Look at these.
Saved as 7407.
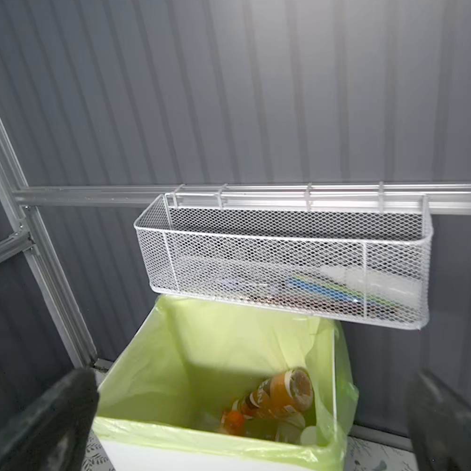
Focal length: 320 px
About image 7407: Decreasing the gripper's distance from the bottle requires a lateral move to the right.
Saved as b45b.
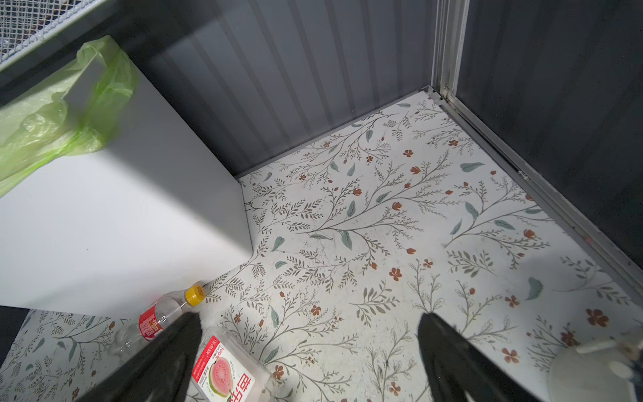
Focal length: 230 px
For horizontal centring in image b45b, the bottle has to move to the right.
